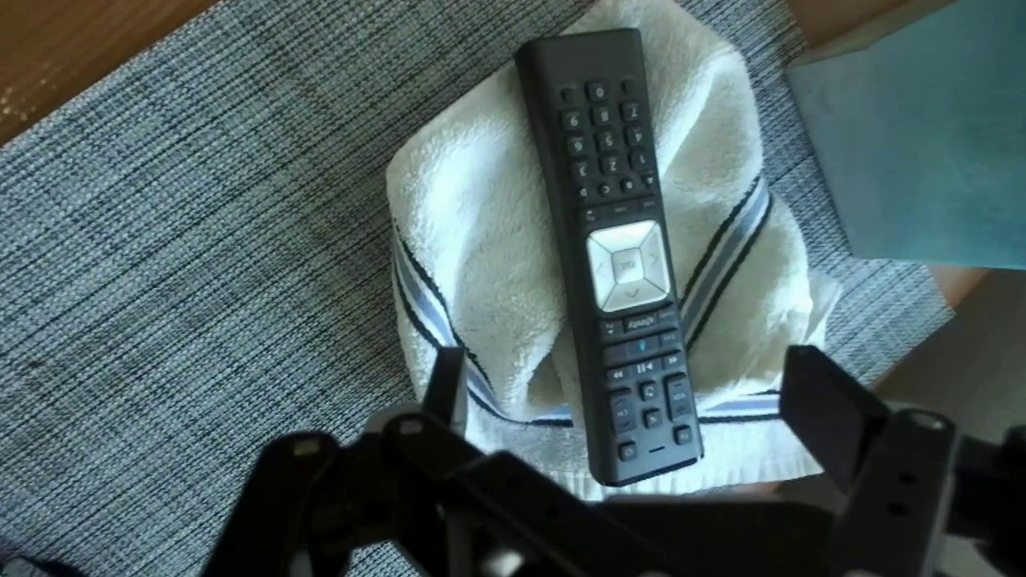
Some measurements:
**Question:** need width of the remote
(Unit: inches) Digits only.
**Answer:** 1.8

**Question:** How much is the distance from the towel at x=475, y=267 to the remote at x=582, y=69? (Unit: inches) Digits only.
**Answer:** 3.6

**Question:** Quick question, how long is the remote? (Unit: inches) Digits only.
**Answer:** 7.4

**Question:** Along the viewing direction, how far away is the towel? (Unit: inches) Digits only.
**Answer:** 10.2

